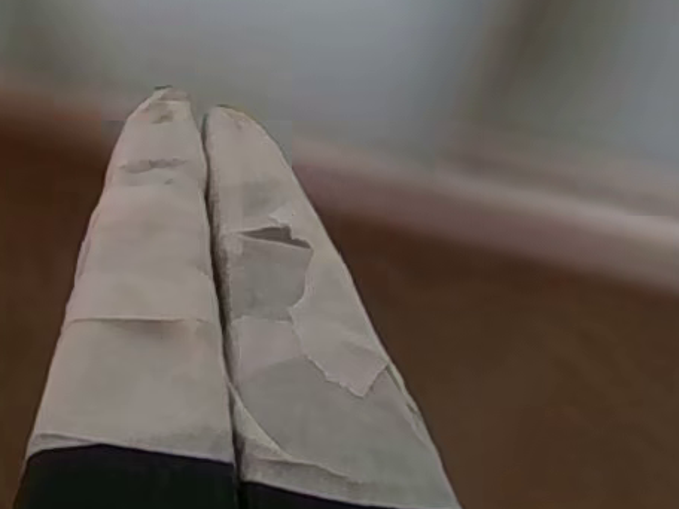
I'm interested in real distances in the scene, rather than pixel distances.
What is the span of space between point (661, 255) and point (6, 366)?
55.0 centimetres

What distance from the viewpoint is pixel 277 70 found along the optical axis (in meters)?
0.723

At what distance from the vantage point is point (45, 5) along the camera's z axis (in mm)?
697

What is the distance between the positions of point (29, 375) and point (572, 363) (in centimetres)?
46.3

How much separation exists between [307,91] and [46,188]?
0.951ft

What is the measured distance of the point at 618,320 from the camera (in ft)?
2.959

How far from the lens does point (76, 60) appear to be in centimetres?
77.0

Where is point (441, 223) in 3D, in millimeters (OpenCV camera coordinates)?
(83, -27, 872)

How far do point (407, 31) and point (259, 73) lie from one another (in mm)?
135

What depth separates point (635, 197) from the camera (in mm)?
781

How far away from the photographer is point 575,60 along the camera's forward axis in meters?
0.637

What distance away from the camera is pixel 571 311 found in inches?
35.35

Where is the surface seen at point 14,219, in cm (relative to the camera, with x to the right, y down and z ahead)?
(-30.2, -3.1, 85.9)

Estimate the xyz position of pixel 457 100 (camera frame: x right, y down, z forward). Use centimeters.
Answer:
(8.0, -11.0, 71.0)

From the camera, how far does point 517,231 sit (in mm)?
858

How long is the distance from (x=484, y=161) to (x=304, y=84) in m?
0.154

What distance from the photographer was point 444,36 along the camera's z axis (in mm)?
644

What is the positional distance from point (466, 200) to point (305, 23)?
24.4cm
